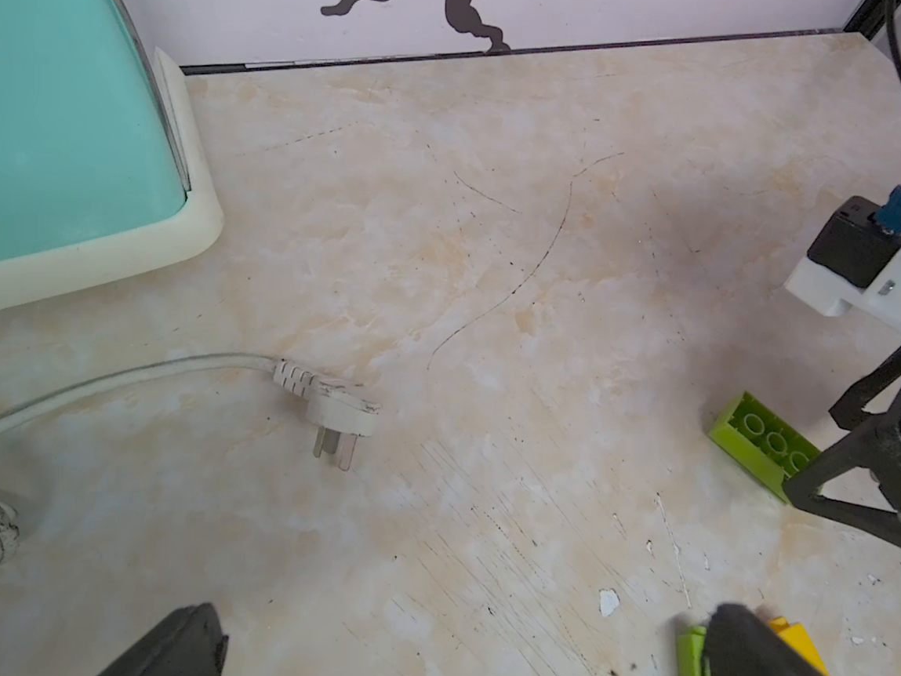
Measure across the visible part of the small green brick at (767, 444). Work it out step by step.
Real span ≈ 3.8 cm
Edge pixels: (746, 470), (785, 423)
Apparent span = √((785 - 746)² + (470 - 423)²) = 61 px
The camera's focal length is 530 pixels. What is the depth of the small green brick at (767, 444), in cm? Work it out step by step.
Depth = focal length × real span / apparent span = 530 × 3.8 / 61 = 33.0 cm
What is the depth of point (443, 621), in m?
0.262
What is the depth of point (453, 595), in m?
0.269
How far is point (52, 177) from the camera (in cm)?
25.6
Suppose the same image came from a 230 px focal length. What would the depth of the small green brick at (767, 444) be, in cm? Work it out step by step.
Depth = focal length × real span / apparent span = 230 × 3.8 / 61 = 14.3 cm
